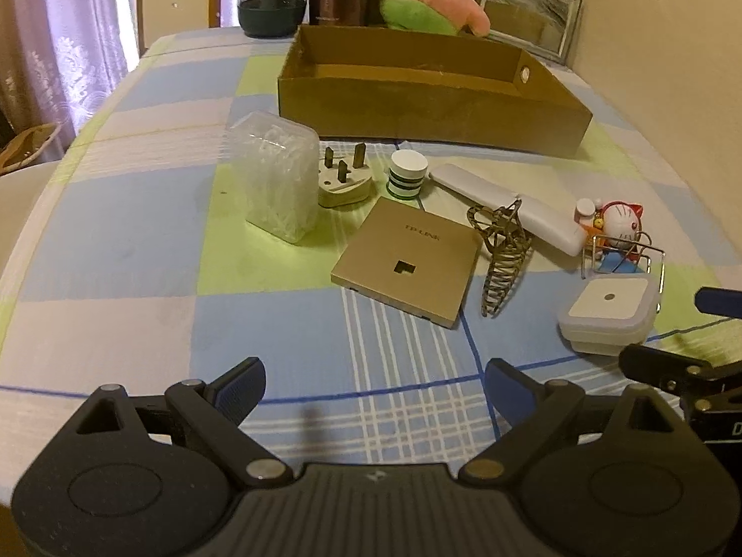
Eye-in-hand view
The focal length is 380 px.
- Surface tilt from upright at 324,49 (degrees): 4
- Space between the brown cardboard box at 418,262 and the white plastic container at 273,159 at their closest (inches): 1.1
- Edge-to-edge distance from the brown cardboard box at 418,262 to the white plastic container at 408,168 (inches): 0.8
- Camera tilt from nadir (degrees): 37
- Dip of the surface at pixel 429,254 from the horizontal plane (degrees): 1
